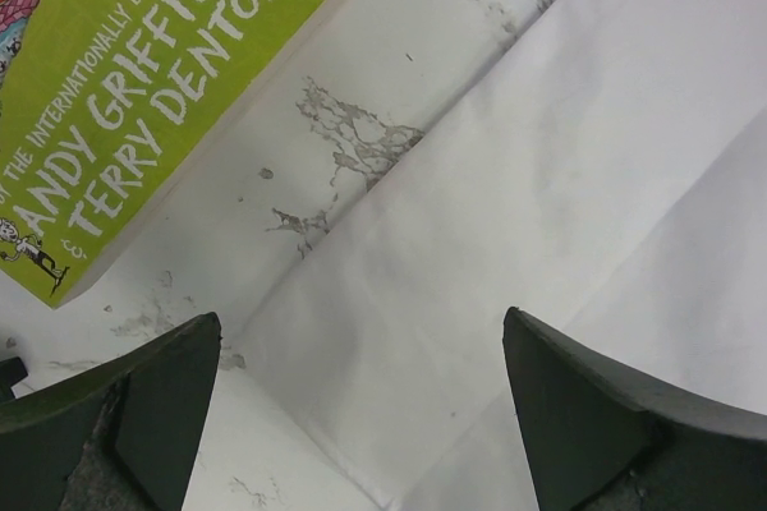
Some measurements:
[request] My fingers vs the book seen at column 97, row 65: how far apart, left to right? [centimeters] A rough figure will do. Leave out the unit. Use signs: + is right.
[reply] -7
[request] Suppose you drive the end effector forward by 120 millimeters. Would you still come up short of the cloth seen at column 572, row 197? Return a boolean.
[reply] False
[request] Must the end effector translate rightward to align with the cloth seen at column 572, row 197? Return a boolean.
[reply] True
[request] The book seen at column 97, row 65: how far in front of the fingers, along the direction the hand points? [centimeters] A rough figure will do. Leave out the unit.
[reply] 4
